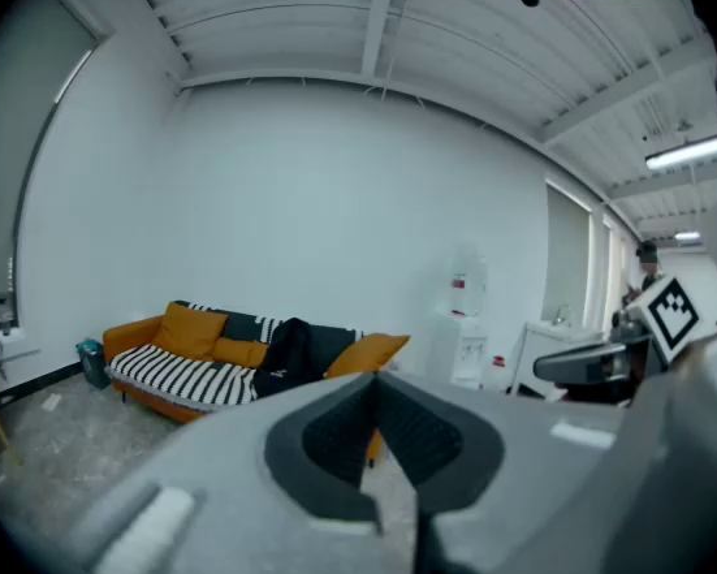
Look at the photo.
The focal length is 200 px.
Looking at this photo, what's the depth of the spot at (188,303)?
121.9 cm.
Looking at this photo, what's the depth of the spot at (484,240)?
146.0 cm.
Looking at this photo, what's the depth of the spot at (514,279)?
152.3 cm.
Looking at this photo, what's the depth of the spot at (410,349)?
146.5 cm.
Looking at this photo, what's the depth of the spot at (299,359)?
88.3 cm.
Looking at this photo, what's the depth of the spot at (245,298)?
131.3 cm.
